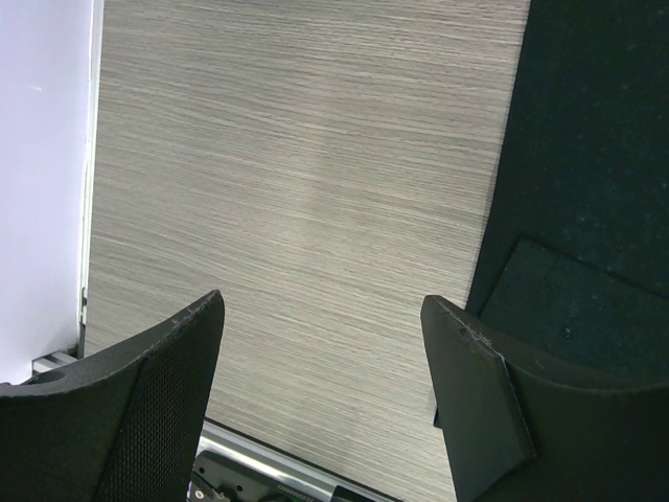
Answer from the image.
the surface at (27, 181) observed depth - 37.7 centimetres.
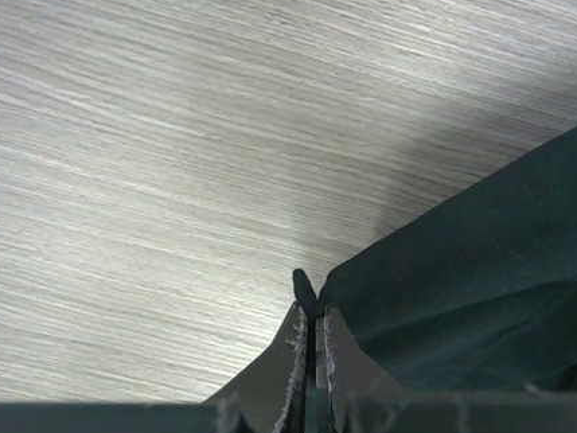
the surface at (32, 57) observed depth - 27.9 centimetres.
